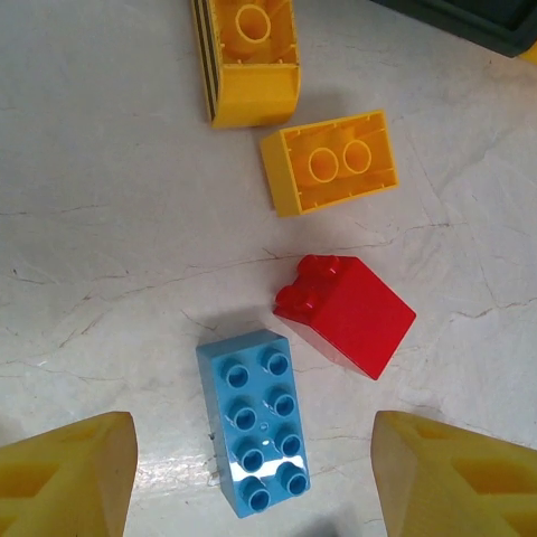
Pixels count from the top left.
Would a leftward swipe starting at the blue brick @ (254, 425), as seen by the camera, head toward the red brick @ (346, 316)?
no
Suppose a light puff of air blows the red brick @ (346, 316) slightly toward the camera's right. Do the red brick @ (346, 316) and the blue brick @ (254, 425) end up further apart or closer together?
further apart
